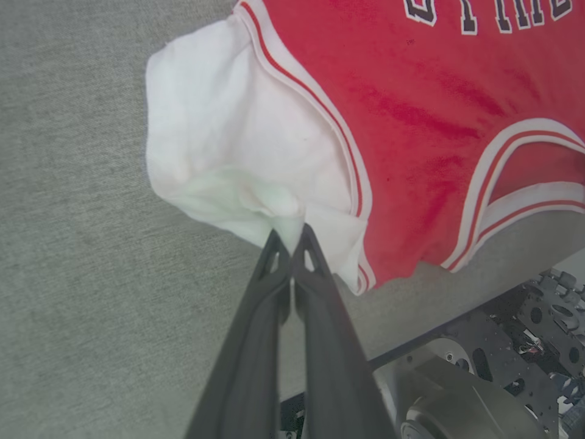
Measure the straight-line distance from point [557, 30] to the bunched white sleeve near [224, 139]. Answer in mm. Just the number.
261
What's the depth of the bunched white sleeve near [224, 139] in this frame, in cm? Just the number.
14.3
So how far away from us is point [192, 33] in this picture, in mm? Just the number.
147
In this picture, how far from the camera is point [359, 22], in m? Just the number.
0.164
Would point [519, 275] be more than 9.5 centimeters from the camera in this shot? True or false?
true
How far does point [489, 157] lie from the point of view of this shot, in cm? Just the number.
18.4
